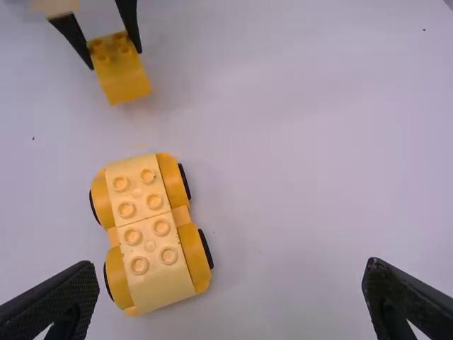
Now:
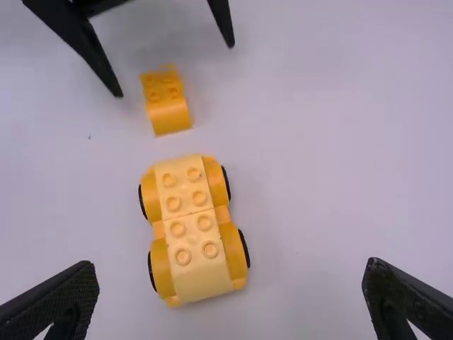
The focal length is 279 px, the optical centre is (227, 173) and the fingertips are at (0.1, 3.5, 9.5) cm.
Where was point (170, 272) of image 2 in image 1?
[127, 282]
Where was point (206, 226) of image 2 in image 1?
[163, 231]
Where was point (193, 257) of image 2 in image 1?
[151, 265]
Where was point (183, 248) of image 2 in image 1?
[140, 257]
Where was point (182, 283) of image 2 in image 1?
[141, 293]
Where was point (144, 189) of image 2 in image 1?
[94, 194]
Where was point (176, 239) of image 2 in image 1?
[132, 247]
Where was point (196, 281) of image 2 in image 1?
[155, 290]
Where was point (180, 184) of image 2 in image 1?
[134, 188]
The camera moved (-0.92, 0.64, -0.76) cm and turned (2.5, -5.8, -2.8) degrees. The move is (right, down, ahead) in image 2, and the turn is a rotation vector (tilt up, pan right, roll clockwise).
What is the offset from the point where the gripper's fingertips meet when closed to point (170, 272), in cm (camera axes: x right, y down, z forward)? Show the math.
Same point in image 1: (127, 282)
Lens distortion: small
Corrected for the turn = (127, 282) rotated by (-2.5, 5.8, 2.8) degrees = (151, 288)
Shift in x = 151 - 170 = -19 px
Pixels from centre = 151 - 227 = -76 px
Depth = (focal length * move right - pixels from centre * move ahead) / shift = (279 * (-0.92) - (-76) * (-0.76)) / (-19) = (-256.68 - 57.76) / (-19) = -314.44 / (-19) = 16.5 cm
Right of the camera = (x - centre x) * depth / focal length = (170 - 227) * 16.5 / 279 = -3.4 cm
Down from the camera = (y - centre y) * depth / focal length = (272 - 173) * 16.5 / 279 = 5.9 cm
Offset = (right, down, depth) - fingertips = (-3.4, 5.9, 16.5) - (0.1, 3.5, 9.5) = (-3.5, 2.4, 7.0) cm
Is that point where the fingertips would close? no
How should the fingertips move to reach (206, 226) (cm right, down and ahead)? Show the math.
Same point in image 1: (163, 231)
Lens distortion: small
Corrected for the turn = (163, 231) rotated by (-2.5, 5.8, 2.8) degrees = (189, 240)
Shift in x = 189 - 206 = -17 px
Pixels from centre = 189 - 227 = -38 px
Depth = (focal length * move right - pixels from centre * move ahead) / shift = (279 * (-0.92) - (-38) * (-0.76)) / (-17) = (-256.68 - 28.88) / (-17) = -285.56 / (-17) = 16.8 cm
Right of the camera = (x - centre x) * depth / focal length = (206 - 227) * 16.8 / 279 = -1.3 cm
Down from the camera = (y - centre y) * depth / focal length = (226 - 173) * 16.8 / 279 = 3.2 cm
Offset = (right, down, depth) - fingertips = (-1.3, 3.2, 16.8) - (0.1, 3.5, 9.5) = (-1.4, -0.3, 7.3) cm
Is that point where the fingertips would close? no
